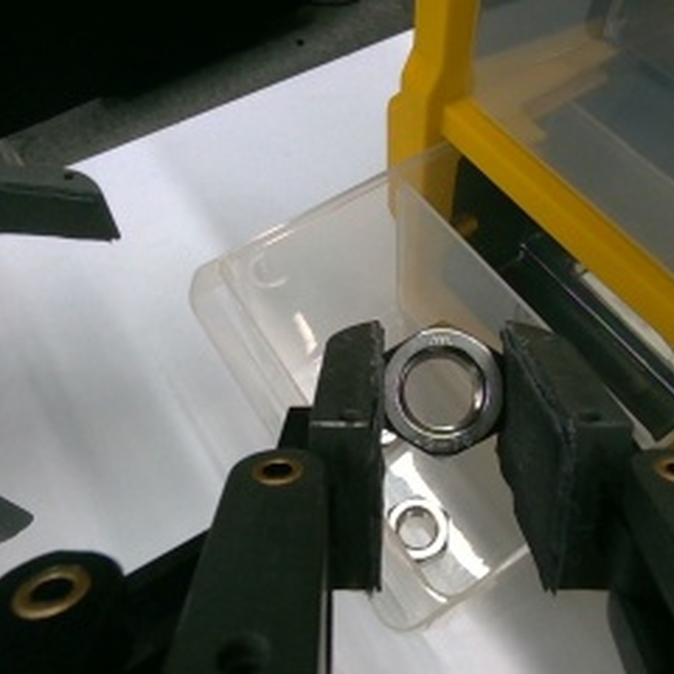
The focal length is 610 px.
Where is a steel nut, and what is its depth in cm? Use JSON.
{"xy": [445, 436], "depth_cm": 8.7}
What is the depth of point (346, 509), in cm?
7.6
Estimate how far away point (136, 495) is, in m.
0.247
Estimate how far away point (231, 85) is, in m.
1.219
